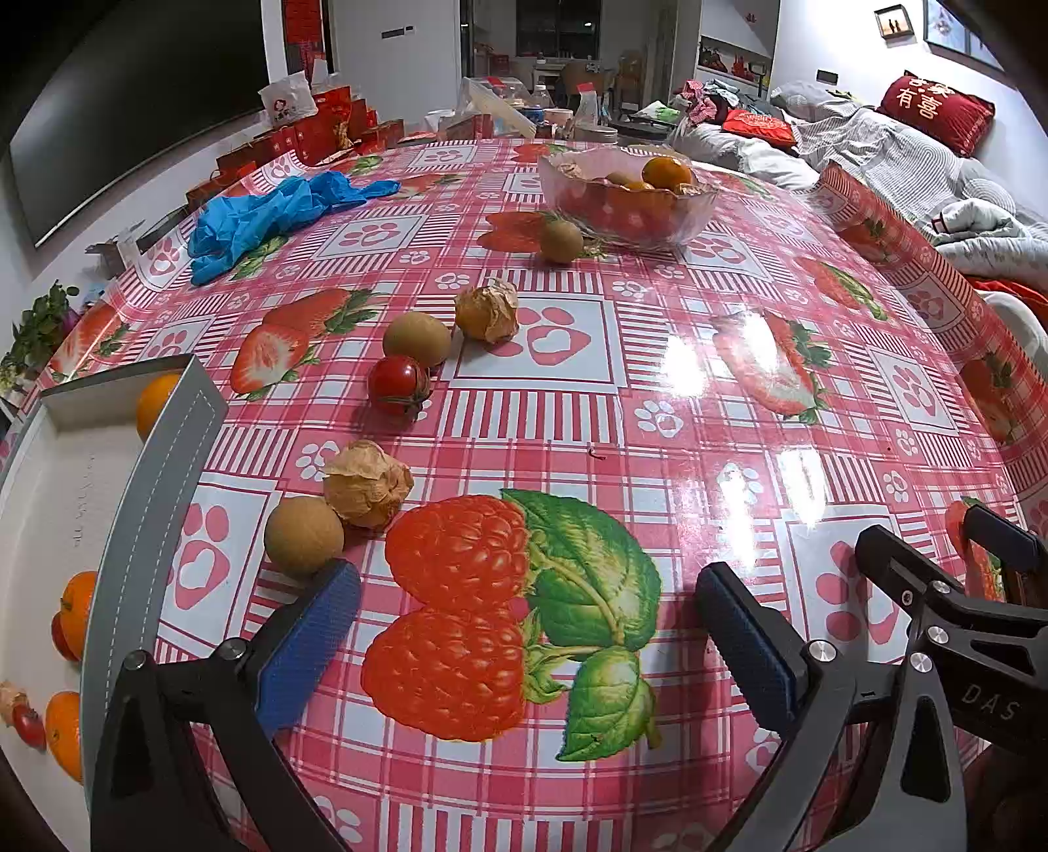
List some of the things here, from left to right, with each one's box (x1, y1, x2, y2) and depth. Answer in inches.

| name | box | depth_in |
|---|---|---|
| brown round fruit | [264, 496, 345, 579] | 3.8 |
| red gift box | [293, 114, 339, 166] | 58.9 |
| dried physalis fruit | [324, 440, 413, 529] | 4.3 |
| red cherry tomato | [368, 355, 432, 417] | 5.4 |
| brown round fruit | [383, 311, 451, 369] | 5.9 |
| dried physalis fruit | [455, 277, 519, 343] | 6.2 |
| clear plastic bowl | [538, 146, 719, 249] | 7.9 |
| brown round fruit | [540, 220, 584, 265] | 8.2 |
| brown round fruit | [642, 156, 692, 192] | 9.1 |

